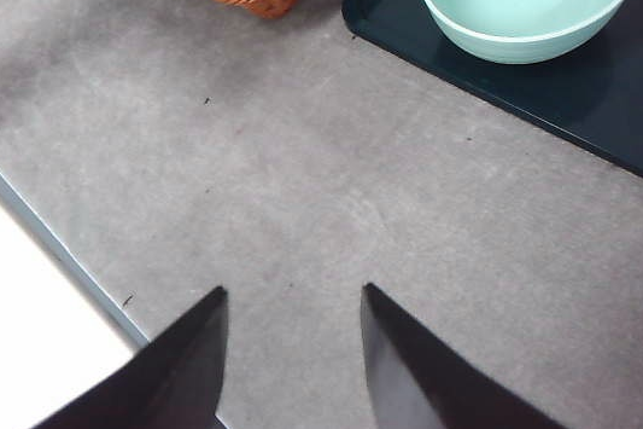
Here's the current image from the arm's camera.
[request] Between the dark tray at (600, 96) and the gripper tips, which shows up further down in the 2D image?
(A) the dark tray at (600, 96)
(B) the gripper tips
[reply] B
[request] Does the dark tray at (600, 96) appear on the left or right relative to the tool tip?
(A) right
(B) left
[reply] A
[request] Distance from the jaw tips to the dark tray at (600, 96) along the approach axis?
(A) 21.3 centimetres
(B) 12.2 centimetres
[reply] A
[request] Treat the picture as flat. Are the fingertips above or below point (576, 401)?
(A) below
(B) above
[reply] B
